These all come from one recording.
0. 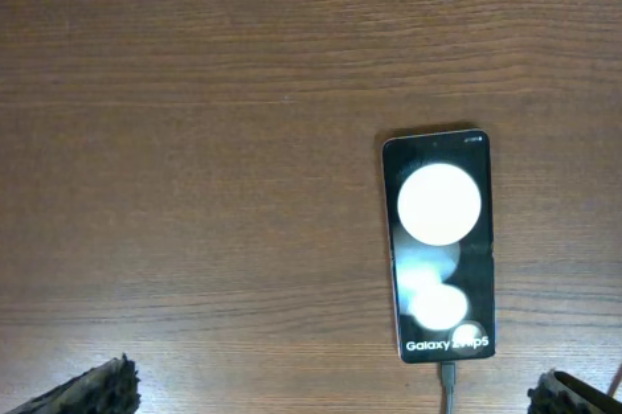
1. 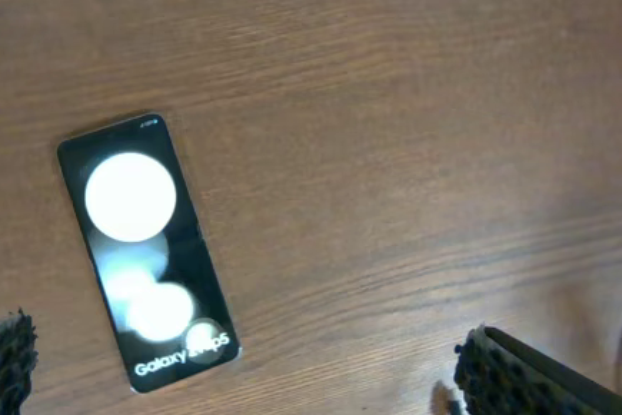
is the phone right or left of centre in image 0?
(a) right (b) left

a

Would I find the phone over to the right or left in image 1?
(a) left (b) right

a

